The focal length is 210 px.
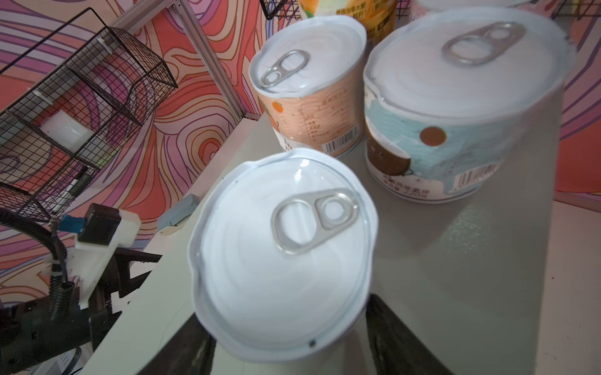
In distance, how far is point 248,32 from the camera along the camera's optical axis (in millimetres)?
546

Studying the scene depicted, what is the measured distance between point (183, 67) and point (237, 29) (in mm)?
205

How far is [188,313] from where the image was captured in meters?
0.139

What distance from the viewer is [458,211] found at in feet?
0.398

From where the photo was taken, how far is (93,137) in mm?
379

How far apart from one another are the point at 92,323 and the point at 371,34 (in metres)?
0.343

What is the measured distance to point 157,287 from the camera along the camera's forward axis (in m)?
0.156

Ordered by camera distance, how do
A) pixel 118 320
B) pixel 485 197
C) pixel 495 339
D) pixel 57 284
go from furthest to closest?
pixel 57 284, pixel 118 320, pixel 485 197, pixel 495 339

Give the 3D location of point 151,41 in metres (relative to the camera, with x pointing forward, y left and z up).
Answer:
(0.552, 0.359, 0.359)

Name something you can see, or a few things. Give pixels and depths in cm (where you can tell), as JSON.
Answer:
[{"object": "orange-labelled can", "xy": [312, 107], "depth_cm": 12.3}, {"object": "white-lidded can", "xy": [282, 253]}]

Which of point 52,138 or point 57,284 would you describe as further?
point 52,138

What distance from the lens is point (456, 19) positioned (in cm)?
10.8

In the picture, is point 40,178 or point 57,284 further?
point 40,178

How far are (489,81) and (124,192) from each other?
770 millimetres

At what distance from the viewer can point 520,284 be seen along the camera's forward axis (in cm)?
9.9

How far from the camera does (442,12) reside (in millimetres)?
113

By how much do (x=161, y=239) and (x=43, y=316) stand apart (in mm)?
466

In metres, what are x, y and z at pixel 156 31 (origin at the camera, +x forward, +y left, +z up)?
(0.554, 0.345, 0.383)
